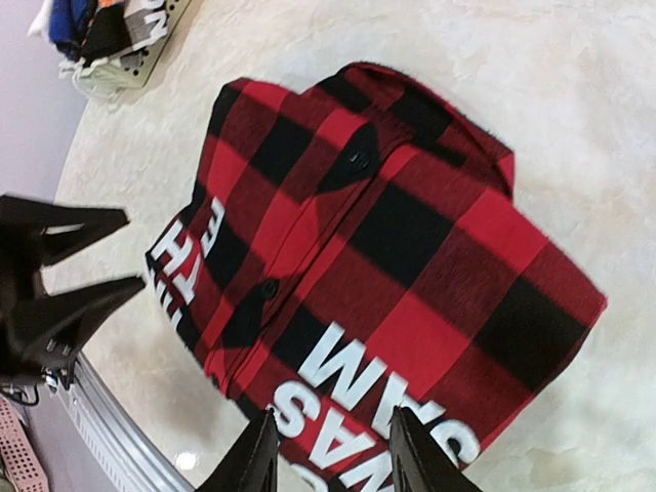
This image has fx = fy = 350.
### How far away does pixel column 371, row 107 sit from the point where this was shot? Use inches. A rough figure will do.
Pixel column 371, row 107 sits 9 in from the camera.

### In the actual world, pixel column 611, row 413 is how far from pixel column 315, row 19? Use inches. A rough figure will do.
From pixel column 611, row 413 to pixel column 315, row 19 it is 14 in.

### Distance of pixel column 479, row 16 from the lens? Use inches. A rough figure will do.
The estimated depth of pixel column 479, row 16 from the camera is 8 in.

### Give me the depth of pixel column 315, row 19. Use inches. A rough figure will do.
Pixel column 315, row 19 is at a depth of 11 in.

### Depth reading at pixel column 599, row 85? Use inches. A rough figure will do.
Looking through the camera, pixel column 599, row 85 is about 6 in away.

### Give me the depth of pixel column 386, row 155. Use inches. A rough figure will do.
From where the picture was taken, pixel column 386, row 155 is about 7 in away.

